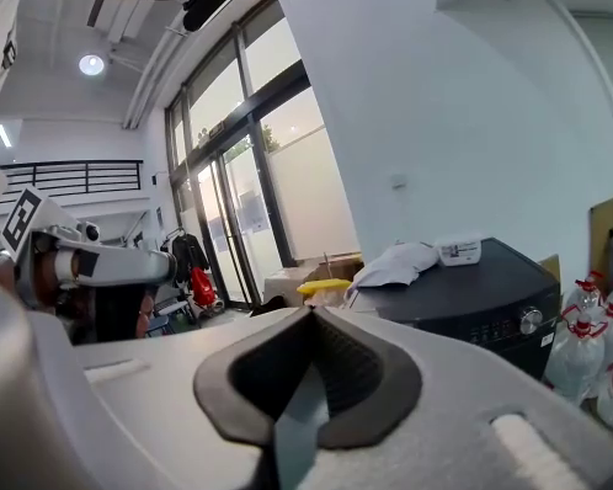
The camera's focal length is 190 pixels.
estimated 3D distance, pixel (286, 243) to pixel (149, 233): 4.29 m.
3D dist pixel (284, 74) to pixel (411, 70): 1.31 m.
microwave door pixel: Not in this picture.
